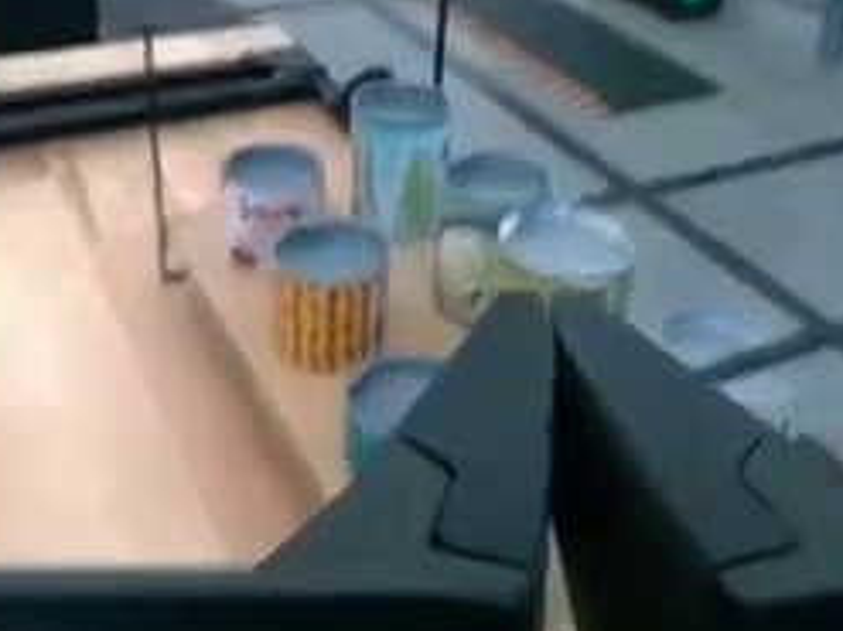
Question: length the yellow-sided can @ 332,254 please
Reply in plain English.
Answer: Around 84 millimetres long.

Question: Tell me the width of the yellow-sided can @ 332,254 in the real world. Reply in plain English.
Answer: 57 millimetres, roughly.

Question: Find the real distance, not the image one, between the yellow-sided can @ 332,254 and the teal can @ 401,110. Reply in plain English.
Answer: Just about 138 millimetres.

